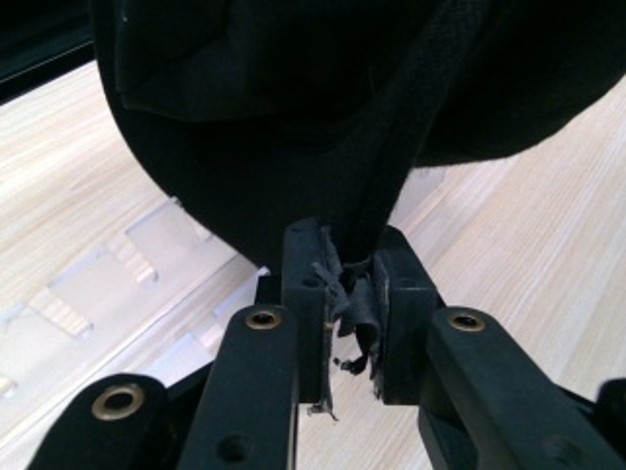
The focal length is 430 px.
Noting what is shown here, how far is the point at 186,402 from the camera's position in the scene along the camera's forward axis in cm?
6.5

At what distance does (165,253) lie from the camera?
0.704ft

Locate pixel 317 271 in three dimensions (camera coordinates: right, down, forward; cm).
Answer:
(0.1, 0.7, 8.7)

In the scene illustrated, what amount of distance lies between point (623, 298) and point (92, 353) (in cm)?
27.8

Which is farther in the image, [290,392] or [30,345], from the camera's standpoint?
[30,345]

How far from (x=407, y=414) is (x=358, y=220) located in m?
0.138

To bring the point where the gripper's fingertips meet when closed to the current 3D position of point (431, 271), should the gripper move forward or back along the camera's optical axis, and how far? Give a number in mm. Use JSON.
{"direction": "forward", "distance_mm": 132}

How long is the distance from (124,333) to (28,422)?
0.058m

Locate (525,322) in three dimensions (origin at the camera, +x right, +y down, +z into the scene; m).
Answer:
(0.111, 0.045, 0.223)

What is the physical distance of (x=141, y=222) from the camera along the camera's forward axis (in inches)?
7.63

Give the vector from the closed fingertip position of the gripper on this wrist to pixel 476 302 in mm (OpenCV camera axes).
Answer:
(81, 29, 118)

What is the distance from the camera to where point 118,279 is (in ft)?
0.656

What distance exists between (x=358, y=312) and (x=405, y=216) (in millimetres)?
194

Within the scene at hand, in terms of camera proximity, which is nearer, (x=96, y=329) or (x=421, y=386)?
(x=421, y=386)

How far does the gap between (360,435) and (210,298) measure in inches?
4.25

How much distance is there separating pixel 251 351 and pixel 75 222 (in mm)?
273

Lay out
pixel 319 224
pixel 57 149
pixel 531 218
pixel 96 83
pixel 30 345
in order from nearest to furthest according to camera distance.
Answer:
pixel 319 224 < pixel 30 345 < pixel 531 218 < pixel 57 149 < pixel 96 83

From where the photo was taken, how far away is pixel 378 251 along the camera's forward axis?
9.6 centimetres

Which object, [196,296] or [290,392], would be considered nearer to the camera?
[290,392]

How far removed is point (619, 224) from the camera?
260 mm

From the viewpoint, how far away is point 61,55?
37.81 inches

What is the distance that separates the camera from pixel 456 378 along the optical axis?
0.064m

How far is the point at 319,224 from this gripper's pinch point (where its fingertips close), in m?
0.012

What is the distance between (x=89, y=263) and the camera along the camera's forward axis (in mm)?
184

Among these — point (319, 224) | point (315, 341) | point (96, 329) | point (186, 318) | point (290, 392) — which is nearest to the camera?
point (290, 392)

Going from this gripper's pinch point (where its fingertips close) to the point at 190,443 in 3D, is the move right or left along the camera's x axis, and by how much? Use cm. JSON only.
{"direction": "left", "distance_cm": 2.2}

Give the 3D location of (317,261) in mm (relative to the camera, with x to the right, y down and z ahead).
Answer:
(1, 6, 90)
